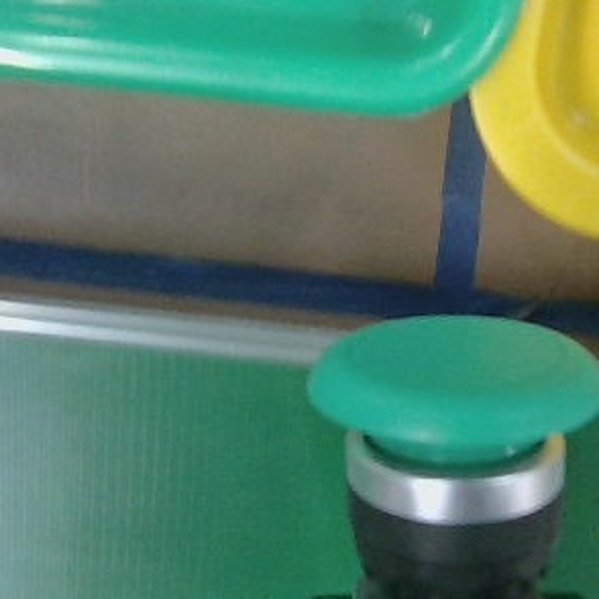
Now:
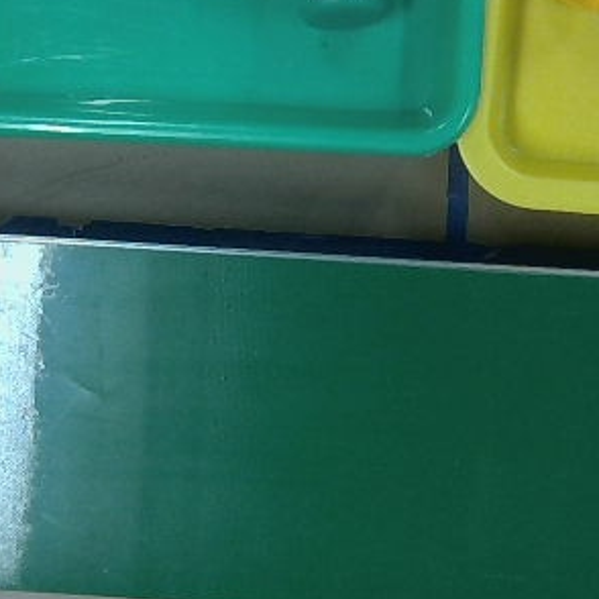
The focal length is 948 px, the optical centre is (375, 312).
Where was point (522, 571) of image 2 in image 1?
out of view
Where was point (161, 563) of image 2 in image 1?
out of view
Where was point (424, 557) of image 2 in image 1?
out of view
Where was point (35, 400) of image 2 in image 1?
out of view
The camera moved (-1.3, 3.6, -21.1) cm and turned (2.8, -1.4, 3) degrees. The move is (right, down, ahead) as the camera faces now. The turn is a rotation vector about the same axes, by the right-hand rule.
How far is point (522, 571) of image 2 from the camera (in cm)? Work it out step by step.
Same point in image 1: out of view, so can't triangulate
Estimated depth: about 39.6 cm
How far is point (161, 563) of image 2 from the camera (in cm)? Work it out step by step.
Same point in image 1: out of view, so can't triangulate
Estimated depth: about 39.6 cm
